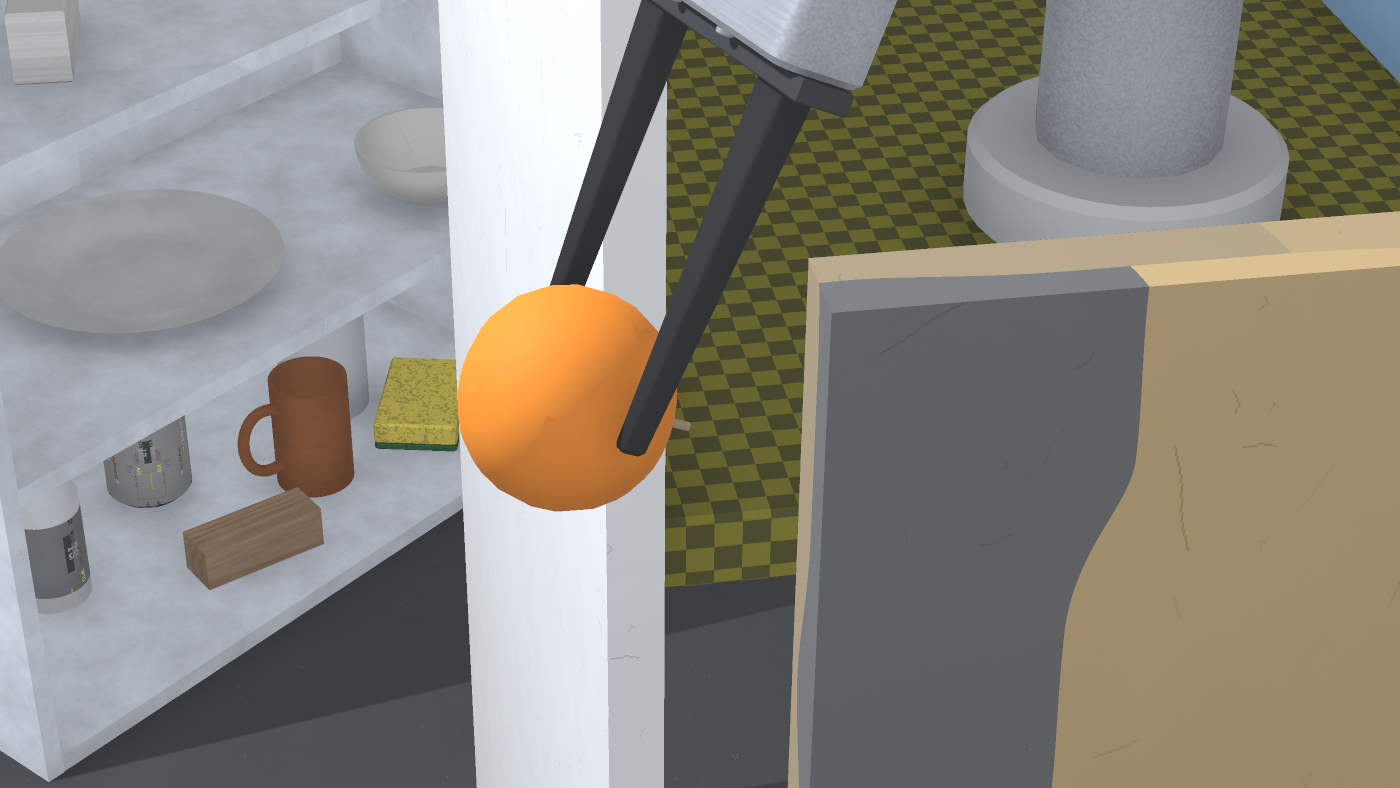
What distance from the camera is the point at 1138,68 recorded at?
0.982 metres

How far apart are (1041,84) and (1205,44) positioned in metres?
0.072

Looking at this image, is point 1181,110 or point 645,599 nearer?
point 645,599

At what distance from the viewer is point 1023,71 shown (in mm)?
1167

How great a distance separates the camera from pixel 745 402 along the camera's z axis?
93.3cm

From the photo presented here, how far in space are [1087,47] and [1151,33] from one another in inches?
1.06

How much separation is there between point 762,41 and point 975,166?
0.428 m

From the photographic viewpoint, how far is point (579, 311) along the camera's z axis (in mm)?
661

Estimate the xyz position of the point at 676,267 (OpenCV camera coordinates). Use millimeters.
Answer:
(-9, -50, 1014)

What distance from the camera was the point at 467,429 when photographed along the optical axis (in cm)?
67.0

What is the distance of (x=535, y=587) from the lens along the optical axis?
3.822 feet

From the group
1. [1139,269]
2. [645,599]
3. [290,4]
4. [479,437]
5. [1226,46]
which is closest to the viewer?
[1139,269]

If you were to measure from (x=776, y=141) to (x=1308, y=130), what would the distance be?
560 mm

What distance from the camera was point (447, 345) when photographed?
93.75 inches

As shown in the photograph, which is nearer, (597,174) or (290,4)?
(597,174)

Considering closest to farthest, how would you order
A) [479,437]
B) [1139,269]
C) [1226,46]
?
[1139,269]
[479,437]
[1226,46]

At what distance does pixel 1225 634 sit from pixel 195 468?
177.5 cm

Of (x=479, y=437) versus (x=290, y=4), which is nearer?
(x=479, y=437)

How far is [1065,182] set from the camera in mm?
1004

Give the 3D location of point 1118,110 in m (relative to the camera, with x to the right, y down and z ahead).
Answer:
(0.163, -0.111, 0.994)

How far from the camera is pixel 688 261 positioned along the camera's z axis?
2.104 ft

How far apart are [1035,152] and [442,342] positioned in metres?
1.413

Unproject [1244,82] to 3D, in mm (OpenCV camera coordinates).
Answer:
(248, -142, 1160)
